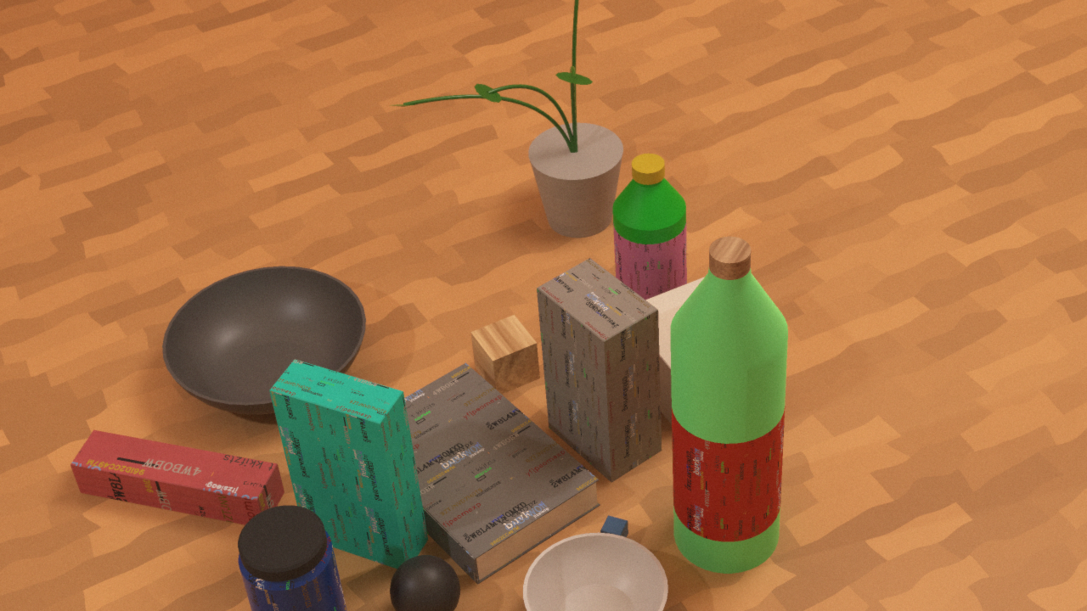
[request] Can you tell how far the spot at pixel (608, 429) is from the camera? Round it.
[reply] I'd estimate 1.4 meters.
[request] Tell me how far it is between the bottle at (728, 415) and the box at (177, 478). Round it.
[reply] Approximately 0.5 meters.
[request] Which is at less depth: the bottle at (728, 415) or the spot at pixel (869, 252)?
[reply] It's the bottle at (728, 415).
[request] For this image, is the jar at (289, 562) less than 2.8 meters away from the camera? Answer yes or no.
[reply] Yes
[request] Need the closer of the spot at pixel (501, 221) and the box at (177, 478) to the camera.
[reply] Closer: the box at (177, 478)
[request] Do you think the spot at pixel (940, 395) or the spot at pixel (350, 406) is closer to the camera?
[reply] I'd say the spot at pixel (350, 406).
